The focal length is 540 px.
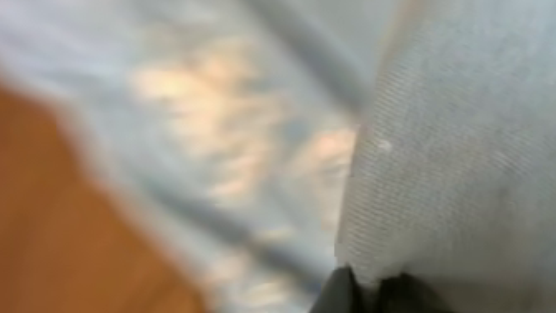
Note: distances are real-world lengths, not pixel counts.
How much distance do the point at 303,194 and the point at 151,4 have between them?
120 mm

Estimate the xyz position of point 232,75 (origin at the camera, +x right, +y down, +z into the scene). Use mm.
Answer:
(-20, -37, 245)

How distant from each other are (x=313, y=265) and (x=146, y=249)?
0.092 m

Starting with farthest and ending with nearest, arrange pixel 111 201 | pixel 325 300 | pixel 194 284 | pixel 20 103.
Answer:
pixel 20 103 > pixel 111 201 > pixel 194 284 > pixel 325 300

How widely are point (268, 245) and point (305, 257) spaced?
0.72 inches

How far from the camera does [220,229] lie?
0.842ft

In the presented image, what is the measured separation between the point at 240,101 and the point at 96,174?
97 millimetres

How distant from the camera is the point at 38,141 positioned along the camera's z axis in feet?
1.037

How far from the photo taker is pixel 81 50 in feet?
0.949

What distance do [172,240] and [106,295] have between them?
52 mm

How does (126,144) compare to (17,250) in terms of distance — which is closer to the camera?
(126,144)

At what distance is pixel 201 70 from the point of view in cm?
25.4

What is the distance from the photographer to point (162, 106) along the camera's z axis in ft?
0.874

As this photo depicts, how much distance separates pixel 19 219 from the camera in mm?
325

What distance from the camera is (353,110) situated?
220 millimetres

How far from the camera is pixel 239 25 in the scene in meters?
0.243

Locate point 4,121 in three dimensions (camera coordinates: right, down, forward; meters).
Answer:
(-0.151, -0.021, 0.329)

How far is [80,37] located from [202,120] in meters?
0.087

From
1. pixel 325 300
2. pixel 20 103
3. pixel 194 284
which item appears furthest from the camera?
pixel 20 103

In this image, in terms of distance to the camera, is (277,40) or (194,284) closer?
(277,40)

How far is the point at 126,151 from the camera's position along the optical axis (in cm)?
28.2

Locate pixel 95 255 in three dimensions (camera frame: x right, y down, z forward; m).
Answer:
(-0.091, 0.050, 0.298)

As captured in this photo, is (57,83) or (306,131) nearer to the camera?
(306,131)
